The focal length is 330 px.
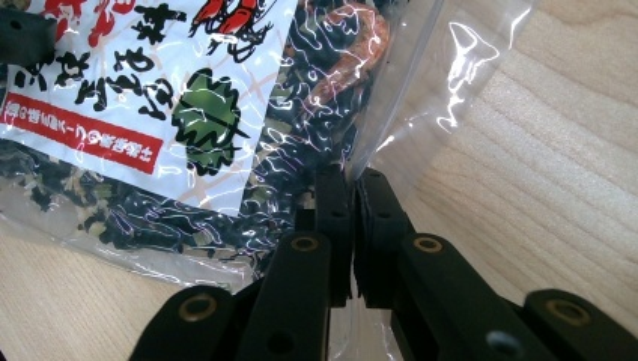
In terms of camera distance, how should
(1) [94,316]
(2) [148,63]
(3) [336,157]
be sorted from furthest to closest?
(1) [94,316] → (2) [148,63] → (3) [336,157]

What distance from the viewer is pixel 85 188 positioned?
4.80 inches

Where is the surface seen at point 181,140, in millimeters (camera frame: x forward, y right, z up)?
(113, -47, 14)

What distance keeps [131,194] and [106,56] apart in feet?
0.171

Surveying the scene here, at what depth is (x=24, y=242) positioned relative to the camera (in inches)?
5.87

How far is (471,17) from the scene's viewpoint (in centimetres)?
11.1

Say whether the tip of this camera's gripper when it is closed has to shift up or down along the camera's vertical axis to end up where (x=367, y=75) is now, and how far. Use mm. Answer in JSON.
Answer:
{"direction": "up", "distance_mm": 38}

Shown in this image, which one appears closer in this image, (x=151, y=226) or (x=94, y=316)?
(x=151, y=226)

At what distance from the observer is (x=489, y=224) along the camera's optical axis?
10.7 centimetres

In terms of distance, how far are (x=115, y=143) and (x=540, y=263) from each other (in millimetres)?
150

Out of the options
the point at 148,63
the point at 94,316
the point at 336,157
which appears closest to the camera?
the point at 336,157

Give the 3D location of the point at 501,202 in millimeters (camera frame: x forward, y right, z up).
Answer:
(106, 60, -7)

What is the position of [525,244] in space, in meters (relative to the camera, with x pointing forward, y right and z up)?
(0.104, 0.066, -0.021)

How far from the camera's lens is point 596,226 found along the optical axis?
0.100 metres

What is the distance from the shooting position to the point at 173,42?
4.53 inches

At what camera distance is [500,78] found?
0.355 ft

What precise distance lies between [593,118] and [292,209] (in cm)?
9.8

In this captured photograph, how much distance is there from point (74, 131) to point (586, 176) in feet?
0.579

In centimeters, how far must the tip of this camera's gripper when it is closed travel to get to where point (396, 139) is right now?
2.8

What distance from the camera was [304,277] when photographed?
6.1 centimetres

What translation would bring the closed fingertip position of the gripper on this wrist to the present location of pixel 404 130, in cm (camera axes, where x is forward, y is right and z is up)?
(0.2, 2.1, 2.4)

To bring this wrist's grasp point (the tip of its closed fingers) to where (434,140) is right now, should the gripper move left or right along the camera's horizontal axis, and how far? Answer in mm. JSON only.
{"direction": "right", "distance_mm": 31}

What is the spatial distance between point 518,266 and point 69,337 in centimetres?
18.1

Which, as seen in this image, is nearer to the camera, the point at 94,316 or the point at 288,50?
the point at 288,50

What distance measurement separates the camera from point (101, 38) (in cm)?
12.0

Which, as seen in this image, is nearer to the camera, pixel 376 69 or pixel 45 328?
pixel 376 69
